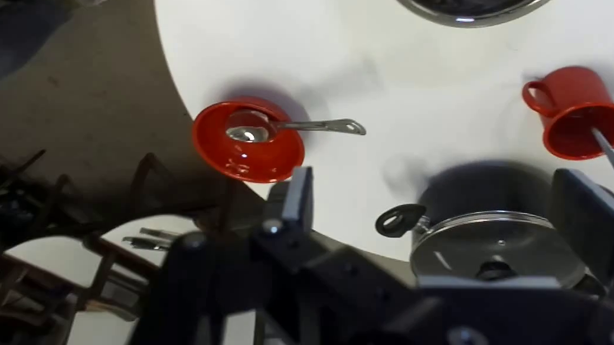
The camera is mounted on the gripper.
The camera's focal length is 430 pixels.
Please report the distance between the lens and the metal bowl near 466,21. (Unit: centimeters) 44 centimeters
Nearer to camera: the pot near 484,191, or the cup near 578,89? the cup
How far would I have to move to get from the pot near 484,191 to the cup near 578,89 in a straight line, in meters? 0.18 meters
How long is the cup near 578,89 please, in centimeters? 12 centimeters
